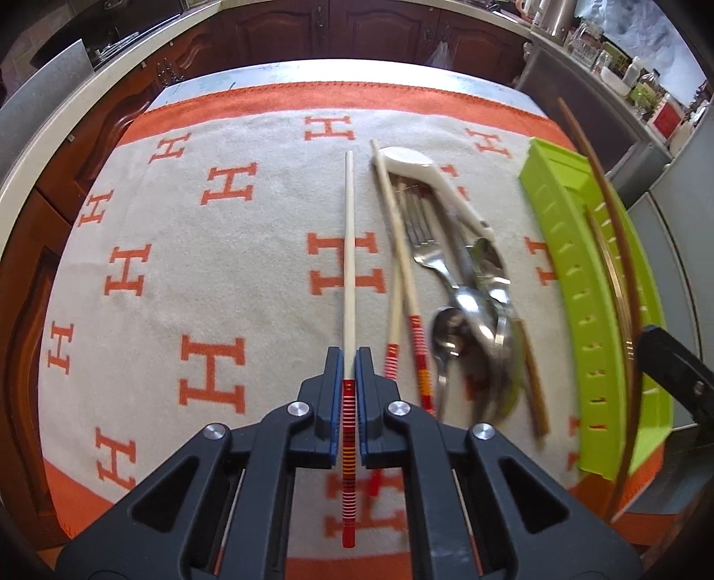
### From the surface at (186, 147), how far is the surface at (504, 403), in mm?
349mm

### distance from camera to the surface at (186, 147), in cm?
That's 22.4cm.

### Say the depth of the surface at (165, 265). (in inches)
6.7in from the camera.

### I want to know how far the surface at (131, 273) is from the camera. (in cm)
I'd estimate 16.5cm.

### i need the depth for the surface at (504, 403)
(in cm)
Depth: 13.2cm.

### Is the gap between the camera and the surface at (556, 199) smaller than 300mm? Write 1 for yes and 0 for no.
1

